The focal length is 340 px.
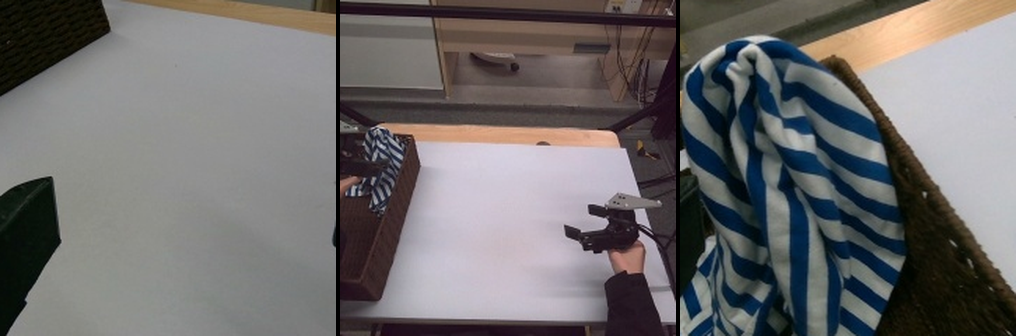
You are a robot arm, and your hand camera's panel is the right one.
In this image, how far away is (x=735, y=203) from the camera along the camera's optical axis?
0.155m

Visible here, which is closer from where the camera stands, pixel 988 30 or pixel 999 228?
pixel 999 228

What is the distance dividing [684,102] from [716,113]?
0.044 ft

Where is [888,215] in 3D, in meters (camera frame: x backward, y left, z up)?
(-0.185, -0.021, -0.026)

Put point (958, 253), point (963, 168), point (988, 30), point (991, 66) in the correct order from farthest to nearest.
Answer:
point (988, 30) → point (991, 66) → point (963, 168) → point (958, 253)

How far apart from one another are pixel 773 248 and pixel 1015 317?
10.2 centimetres

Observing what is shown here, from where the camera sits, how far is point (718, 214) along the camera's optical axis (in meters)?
0.152

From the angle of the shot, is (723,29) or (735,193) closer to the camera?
(735,193)

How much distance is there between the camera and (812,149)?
0.148 meters

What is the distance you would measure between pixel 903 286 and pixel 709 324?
0.138m

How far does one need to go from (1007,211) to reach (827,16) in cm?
134.1

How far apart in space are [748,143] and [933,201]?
0.088 meters

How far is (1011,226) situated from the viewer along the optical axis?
280mm

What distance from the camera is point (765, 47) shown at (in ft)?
0.427

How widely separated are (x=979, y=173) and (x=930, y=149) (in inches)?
1.83

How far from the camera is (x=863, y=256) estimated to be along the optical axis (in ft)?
0.669

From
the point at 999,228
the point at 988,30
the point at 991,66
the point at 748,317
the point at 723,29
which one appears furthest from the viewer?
the point at 723,29

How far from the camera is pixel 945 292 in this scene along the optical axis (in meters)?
0.185

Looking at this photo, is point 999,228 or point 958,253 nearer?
point 958,253

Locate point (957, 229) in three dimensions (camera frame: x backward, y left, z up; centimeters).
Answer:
(-15.0, -4.6, -2.7)

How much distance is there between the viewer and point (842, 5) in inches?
57.40

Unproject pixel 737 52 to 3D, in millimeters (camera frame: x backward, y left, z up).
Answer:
(-125, 42, 43)

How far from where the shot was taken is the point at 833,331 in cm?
16.6
